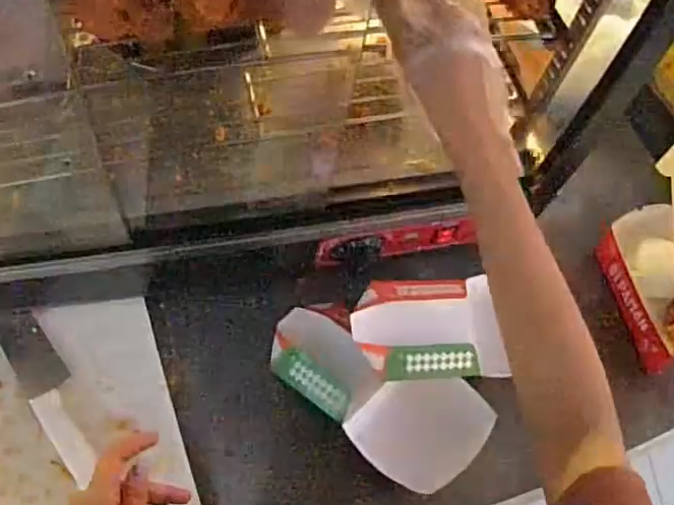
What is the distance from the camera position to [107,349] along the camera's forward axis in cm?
60.7

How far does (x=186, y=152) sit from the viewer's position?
591mm

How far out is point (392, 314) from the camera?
0.618m

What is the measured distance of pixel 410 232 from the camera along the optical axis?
24.86 inches

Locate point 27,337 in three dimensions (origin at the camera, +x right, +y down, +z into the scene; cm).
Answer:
(-31.9, 9.5, 59.6)

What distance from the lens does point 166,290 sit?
0.651 meters

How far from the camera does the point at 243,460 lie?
598 mm

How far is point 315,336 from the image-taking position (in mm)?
635

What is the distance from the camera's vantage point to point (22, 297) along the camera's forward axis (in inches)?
24.14

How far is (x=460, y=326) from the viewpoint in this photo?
2.041 feet
